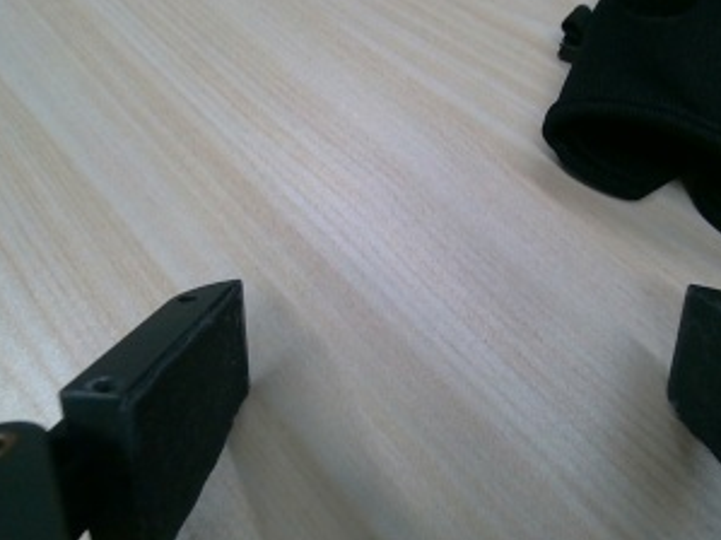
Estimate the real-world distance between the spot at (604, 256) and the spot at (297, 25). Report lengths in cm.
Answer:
10.8 cm
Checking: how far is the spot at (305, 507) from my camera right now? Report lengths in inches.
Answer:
3.7 in
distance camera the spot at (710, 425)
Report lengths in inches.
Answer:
2.9 in
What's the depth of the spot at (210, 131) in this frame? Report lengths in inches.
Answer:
5.4 in
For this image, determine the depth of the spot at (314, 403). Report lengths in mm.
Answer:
102 mm
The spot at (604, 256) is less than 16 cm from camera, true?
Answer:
yes
